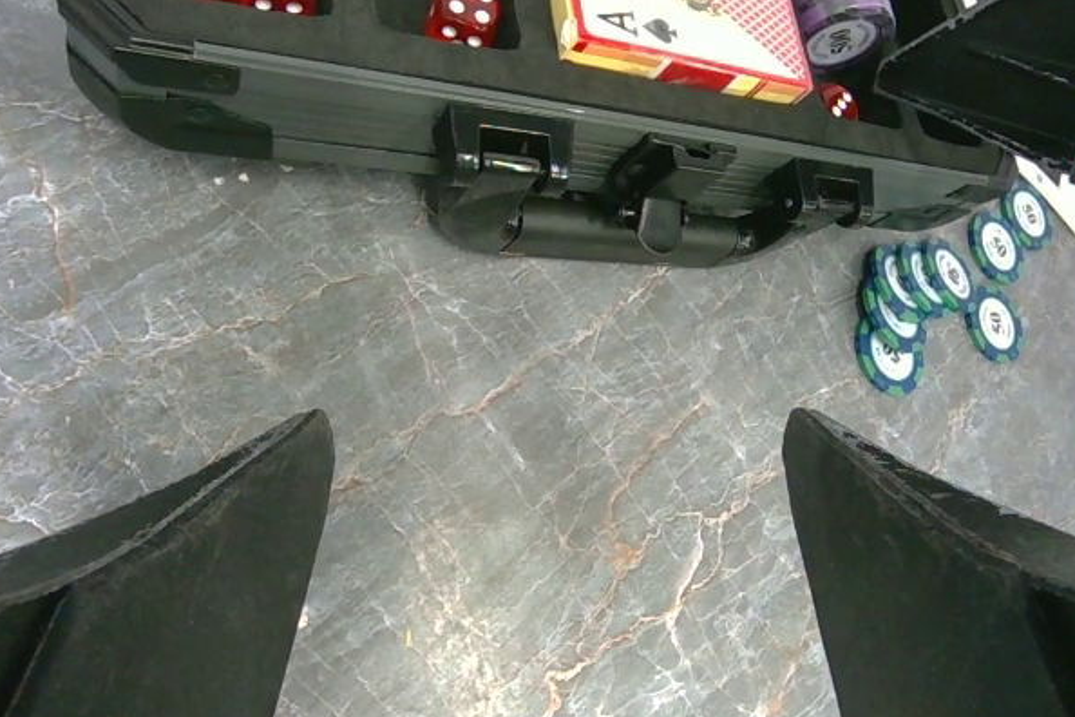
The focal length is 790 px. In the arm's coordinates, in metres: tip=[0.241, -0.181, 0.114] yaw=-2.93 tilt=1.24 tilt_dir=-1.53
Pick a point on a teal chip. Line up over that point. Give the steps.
Teal chip: at (889, 363)
Where the gripper would land: (410, 493)
Gap right in the picture ≈ 0.210 m
Gap up in the picture ≈ 0.065 m
Picture right, in the arm's axes = (cos(yaw), sin(yaw)) = (cos(-2.93), sin(-2.93)) = (-0.978, -0.210)
Picture up, in the arm's axes = (-sin(yaw), cos(yaw)) = (0.210, -0.978)
Move = gap right × picture right + gap up × picture up = 0.210 × (-0.978, -0.210) + 0.065 × (0.210, -0.978) = (-0.192, -0.108) m
New position = tip + move = (0.241, -0.181) + (-0.192, -0.108) = (0.049, -0.289) m
Distance to move = √((-0.192)² + (-0.108)²) = 0.220 m
Lined up before moving (within 0.02 m)? 0.220 ≥ 0.02, so no
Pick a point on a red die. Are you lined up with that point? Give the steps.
Red die: at (462, 15)
Where the gripper would land: (410, 493)
Gap right in the picture ≈ -0.010 m, after correcting for the viewing angle (in raw pixels, the point is right of the landing spot)
Gap up in the picture ≈ 0.125 m
Picture right, in the arm's axes = (cos(yaw), sin(yaw)) = (cos(-2.93), sin(-2.93)) = (-0.978, -0.210)
Picture up, in the arm's axes = (-sin(yaw), cos(yaw)) = (0.210, -0.978)
Move = gap right × picture right + gap up × picture up = -0.010 × (-0.978, -0.210) + 0.125 × (0.210, -0.978) = (0.036, -0.120) m
New position = tip + move = (0.241, -0.181) + (0.036, -0.120) = (0.277, -0.301) m
Distance to move = √(0.036² + (-0.120)²) = 0.125 m
Lined up (within 0.02 m)? 0.125 ≥ 0.02, so no
